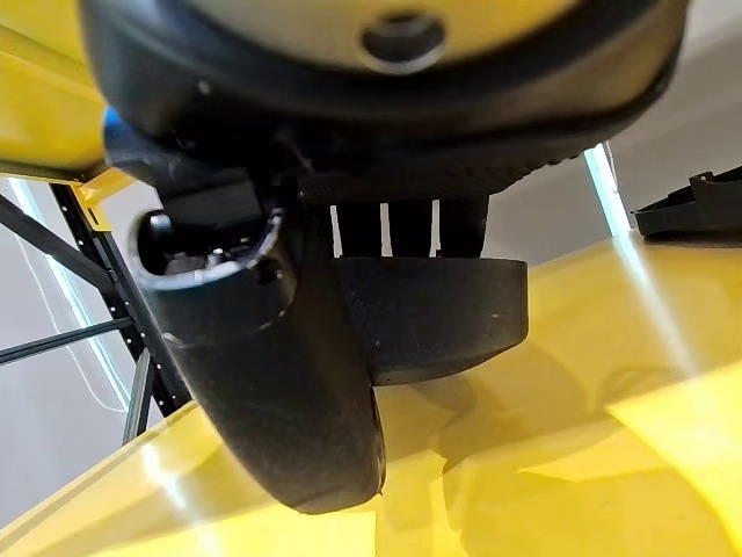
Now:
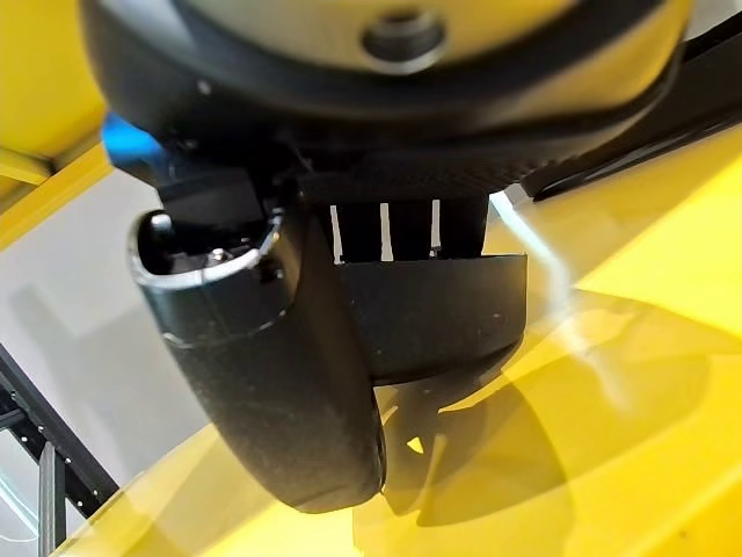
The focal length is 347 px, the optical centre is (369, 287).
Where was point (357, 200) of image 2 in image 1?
on the gripper
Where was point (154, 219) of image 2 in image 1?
on the gripper
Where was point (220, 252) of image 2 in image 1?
on the gripper
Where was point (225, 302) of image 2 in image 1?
on the gripper
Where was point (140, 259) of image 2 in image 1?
on the gripper
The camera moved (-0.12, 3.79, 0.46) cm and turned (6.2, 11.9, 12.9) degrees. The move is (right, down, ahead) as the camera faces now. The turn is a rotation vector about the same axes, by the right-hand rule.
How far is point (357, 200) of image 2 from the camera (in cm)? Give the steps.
Match in image 1: it moves with the camera, so can't triangulate
Depth ≈ 7.3 cm
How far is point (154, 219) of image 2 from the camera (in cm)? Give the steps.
Match in image 1: it moves with the camera, so can't triangulate
Depth ≈ 6.0 cm
